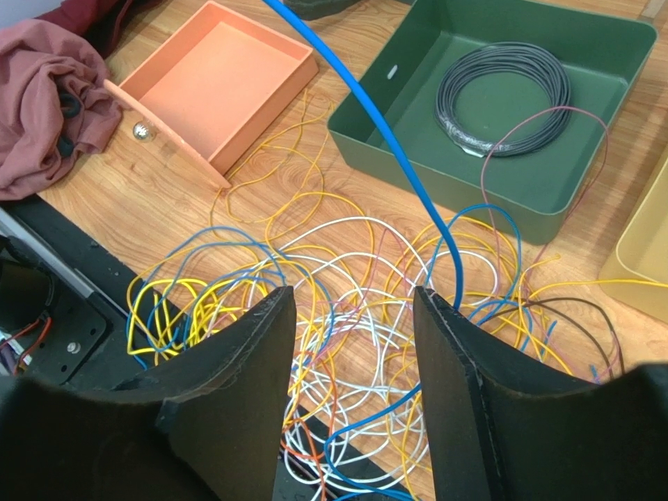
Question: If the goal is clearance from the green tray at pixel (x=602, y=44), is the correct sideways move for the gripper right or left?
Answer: left

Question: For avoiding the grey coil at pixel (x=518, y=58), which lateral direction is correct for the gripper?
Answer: left

